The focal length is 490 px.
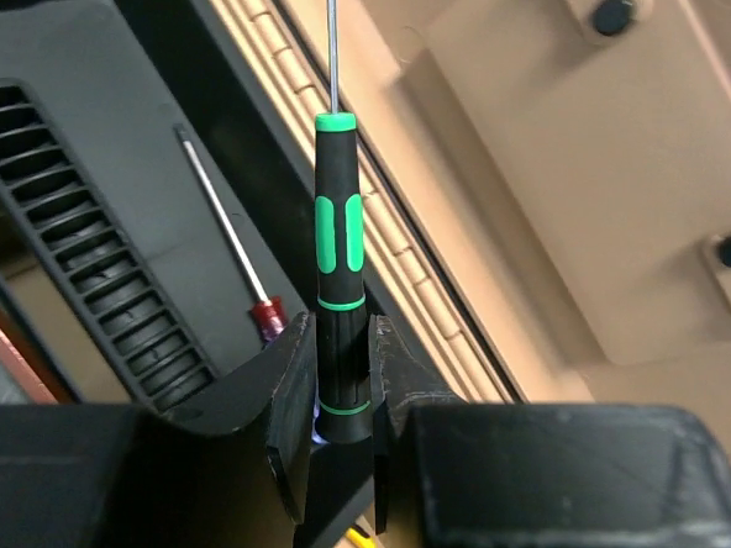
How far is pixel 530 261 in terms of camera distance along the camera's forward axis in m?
0.234

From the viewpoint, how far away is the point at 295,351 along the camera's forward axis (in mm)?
110

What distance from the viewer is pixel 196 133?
241 millimetres

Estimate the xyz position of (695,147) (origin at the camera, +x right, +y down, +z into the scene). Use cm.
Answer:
(11.3, -4.3, 16.4)

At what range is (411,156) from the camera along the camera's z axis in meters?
0.234

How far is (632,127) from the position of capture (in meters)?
0.172

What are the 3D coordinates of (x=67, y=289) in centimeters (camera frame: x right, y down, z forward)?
(-9.3, 0.5, 14.9)

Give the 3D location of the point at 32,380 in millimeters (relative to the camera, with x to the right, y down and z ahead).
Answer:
(-119, 38, 171)

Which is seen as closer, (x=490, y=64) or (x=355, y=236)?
(x=355, y=236)

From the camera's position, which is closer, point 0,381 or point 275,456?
point 275,456

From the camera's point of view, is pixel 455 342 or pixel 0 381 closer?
pixel 0 381

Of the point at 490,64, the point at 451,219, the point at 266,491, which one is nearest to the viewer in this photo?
the point at 266,491

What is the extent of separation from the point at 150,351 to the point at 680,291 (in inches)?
7.76

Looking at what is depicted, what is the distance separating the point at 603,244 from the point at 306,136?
0.137m

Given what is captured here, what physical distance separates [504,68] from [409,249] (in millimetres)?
89

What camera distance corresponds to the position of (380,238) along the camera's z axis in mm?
231

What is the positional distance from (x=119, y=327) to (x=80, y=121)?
0.367 feet

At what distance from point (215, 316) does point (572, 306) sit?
0.554 feet

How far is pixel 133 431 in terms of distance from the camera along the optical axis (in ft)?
0.117

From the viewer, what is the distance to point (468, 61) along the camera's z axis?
19.6 centimetres

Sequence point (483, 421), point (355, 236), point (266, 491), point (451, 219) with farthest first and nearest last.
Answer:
1. point (451, 219)
2. point (355, 236)
3. point (266, 491)
4. point (483, 421)

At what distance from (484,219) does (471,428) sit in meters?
0.217

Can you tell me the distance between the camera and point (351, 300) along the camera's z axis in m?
0.127
